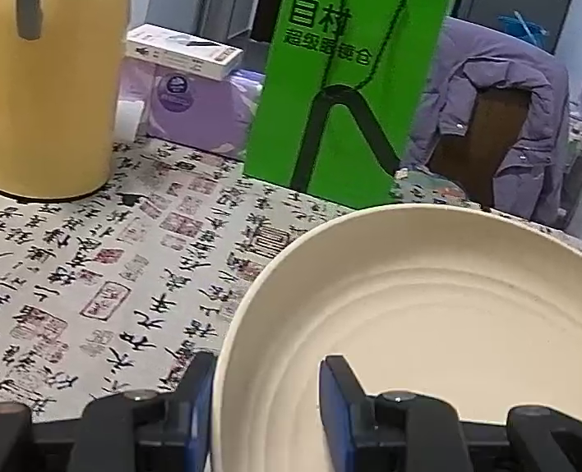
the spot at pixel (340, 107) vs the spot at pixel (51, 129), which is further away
the spot at pixel (340, 107)

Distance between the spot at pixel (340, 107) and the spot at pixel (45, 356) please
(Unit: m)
approx. 0.427 m

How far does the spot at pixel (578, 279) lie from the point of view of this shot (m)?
approx. 0.220 m

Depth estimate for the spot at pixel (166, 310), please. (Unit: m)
approx. 0.471 m

